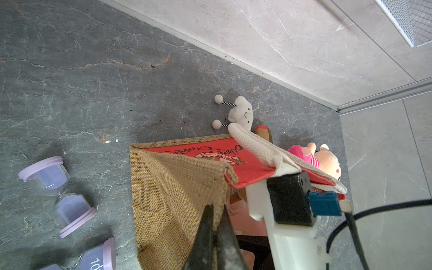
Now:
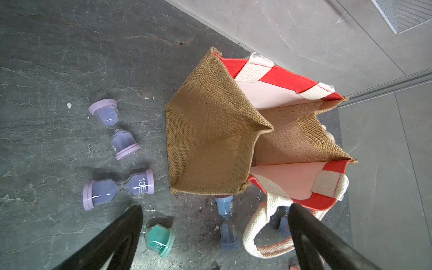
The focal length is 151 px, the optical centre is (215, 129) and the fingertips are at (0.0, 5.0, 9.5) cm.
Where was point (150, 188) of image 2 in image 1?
[107, 268]
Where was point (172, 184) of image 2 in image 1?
[140, 250]
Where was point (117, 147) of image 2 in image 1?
[61, 221]
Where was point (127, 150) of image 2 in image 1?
[76, 224]
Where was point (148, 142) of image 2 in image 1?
[111, 199]
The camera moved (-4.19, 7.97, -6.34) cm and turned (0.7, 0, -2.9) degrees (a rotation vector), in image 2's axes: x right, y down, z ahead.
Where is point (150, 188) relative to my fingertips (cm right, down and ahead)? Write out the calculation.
Match in image 1: (107, 268)
Lens distortion: small
Corrected for the turn = (107, 268) rotated by (-0.7, 0, 2.9) degrees = (99, 266)
Disparity in y = 266 - 188 = 78 px
Pixels from centre = 266 - 129 = 137 px
Depth = (focal length · move down - pixels from centre · move ahead) / disparity = (151 · 7.97 - 137 · (-6.34)) / 78 = (1203.47 - (-868.58)) / 78 = 2072.05 / 78 = 26.6 cm
Right of the camera ≈ -11.3 cm
Down from the camera ≈ 9.7 cm
From the fingertips = (right, down, depth) - fingertips = (-11.3, 9.7, 26.6) - (0.0, 5.0, 9.5) = (-11.3, 4.7, 17.1) cm
Between the fingers? no
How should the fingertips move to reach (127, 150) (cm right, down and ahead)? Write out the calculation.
Match in image 1: (76, 224)
Lens distortion: small
Corrected for the turn = (76, 224) rotated by (-0.7, 0, 2.9) degrees = (70, 219)
Disparity in y = 219 - 150 = 69 px
Pixels from centre = 219 - 129 = 90 px
Depth = (focal length · move down - pixels from centre · move ahead) / disparity = (151 · 7.97 - 90 · (-6.34)) / 69 = (1203.47 - (-570.6)) / 69 = 1774.07 / 69 = 25.7 cm
Right of the camera ≈ -15.0 cm
Down from the camera ≈ 3.4 cm
From the fingertips = (right, down, depth) - fingertips = (-15.0, 3.4, 25.7) - (0.0, 5.0, 9.5) = (-15.0, -1.6, 16.2) cm
Between the fingers? no
